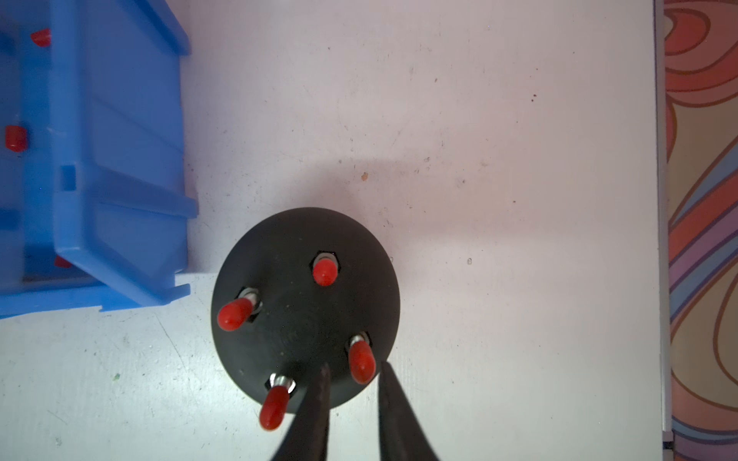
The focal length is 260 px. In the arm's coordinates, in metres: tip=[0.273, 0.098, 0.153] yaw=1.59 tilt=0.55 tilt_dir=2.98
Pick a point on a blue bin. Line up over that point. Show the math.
Blue bin: pixel (120, 199)
Going straight down, the gripper lands at: (357, 371)
Offset right in the image ≈ -0.126 m
Offset up in the image ≈ 0.069 m
Image right, in the arm's axes = (cos(yaw), sin(yaw)) = (cos(1.59), sin(1.59)) = (-0.019, 1.000)
Image up, in the arm's axes = (-sin(yaw), cos(yaw)) = (-1.000, -0.019)
Move = offset right × image right + offset up × image up = -0.126 × (-0.019, 1.000) + 0.069 × (-1.000, -0.019) = (-0.067, -0.127) m
Target = tip + move = (0.273, 0.098) + (-0.067, -0.127) = (0.206, -0.029) m
Length of the move = √((-0.067)² + (-0.127)²) = 0.144 m
Already lined up (within 0.02 m)? 0.144 ≥ 0.02, so no
